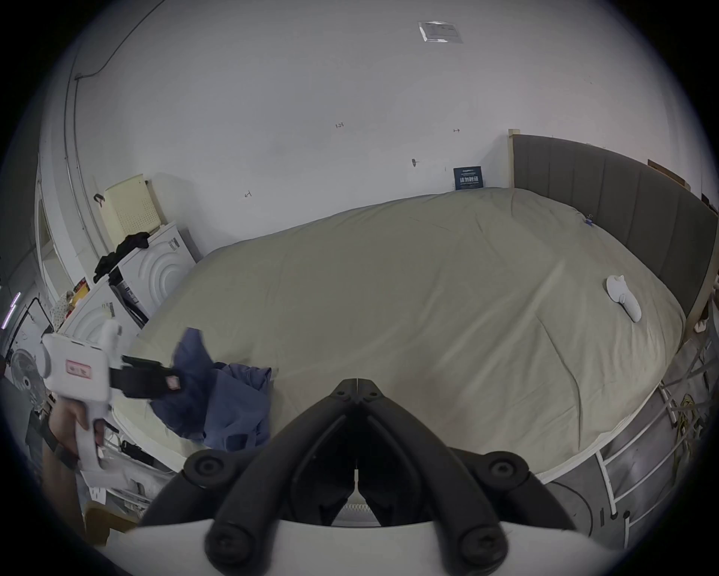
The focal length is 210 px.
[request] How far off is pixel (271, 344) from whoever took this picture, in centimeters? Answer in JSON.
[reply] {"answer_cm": 42.1}
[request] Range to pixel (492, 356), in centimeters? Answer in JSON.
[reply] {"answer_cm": 28.2}
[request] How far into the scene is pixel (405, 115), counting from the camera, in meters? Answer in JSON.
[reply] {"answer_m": 0.835}
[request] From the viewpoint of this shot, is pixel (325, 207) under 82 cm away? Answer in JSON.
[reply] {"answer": false}
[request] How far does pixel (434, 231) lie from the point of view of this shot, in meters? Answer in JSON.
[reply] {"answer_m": 0.643}
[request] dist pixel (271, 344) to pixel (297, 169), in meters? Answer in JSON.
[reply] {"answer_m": 0.989}
